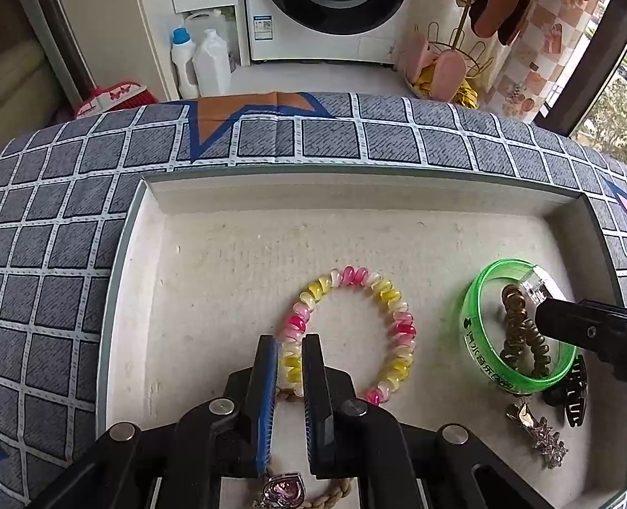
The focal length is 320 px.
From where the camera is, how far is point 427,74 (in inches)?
40.13

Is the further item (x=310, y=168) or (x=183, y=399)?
(x=310, y=168)

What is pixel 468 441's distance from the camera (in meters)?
0.061

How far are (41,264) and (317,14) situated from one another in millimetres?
1095

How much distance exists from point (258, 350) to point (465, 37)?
4.638ft

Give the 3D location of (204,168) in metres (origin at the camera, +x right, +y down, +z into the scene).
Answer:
(-0.056, -0.045, 0.157)

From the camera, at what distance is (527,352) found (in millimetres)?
139

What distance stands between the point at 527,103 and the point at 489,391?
3.161 ft

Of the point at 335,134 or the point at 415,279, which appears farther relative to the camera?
the point at 335,134

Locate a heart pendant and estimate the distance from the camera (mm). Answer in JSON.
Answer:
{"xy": [282, 486], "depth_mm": 110}

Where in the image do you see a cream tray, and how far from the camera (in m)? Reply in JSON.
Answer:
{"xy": [141, 270], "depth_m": 0.148}

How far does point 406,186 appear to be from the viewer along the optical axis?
0.170 meters

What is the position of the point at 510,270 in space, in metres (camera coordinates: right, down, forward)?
(0.115, 0.009, 0.164)

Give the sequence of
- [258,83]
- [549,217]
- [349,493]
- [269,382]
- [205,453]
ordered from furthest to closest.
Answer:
[258,83] > [549,217] > [349,493] > [269,382] > [205,453]

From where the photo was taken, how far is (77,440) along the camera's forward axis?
119 millimetres

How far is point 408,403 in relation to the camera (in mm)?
140

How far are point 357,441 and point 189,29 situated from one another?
1289 mm

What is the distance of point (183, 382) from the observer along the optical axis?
13.9cm

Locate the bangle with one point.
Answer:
(475, 322)

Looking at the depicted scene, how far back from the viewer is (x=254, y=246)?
0.172 m
